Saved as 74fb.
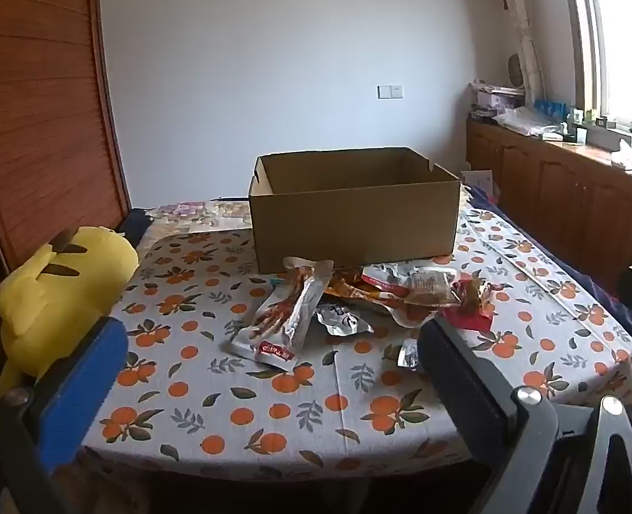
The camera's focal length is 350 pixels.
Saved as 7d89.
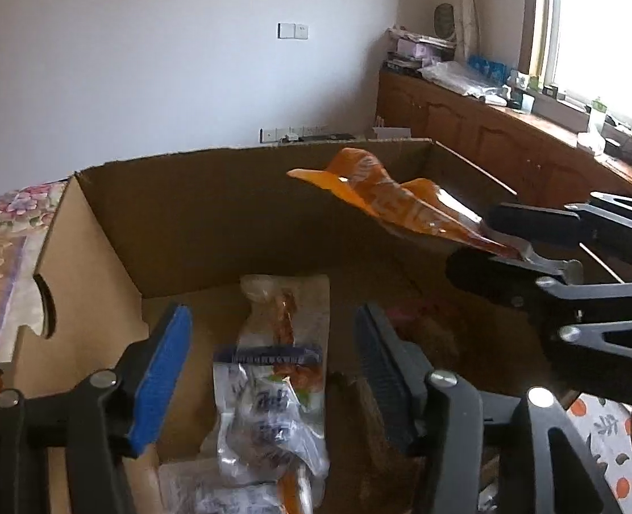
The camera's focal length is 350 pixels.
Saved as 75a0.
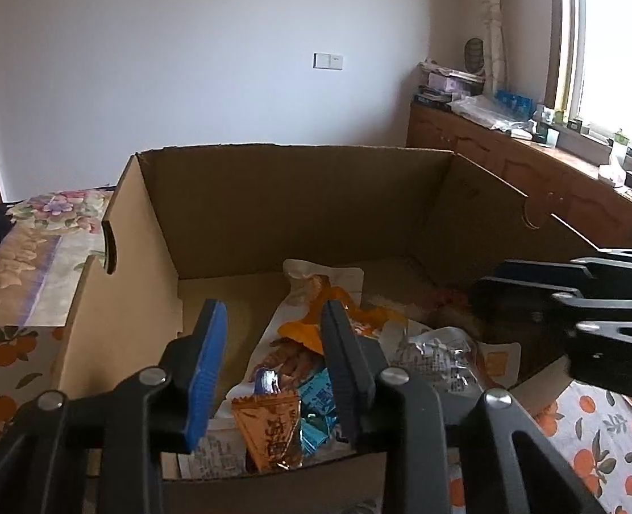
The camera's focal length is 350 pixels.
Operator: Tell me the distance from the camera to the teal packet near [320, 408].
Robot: It's roughly 0.179 m from the lens.
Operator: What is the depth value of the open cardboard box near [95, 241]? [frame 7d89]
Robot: Its depth is about 0.196 m.
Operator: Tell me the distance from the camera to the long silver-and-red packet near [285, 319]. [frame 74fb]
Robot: Around 0.384 m.
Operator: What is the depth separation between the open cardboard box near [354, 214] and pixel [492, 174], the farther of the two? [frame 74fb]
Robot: Roughly 1.547 m farther from the camera.
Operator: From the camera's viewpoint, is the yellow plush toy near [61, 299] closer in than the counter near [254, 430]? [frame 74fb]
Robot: No
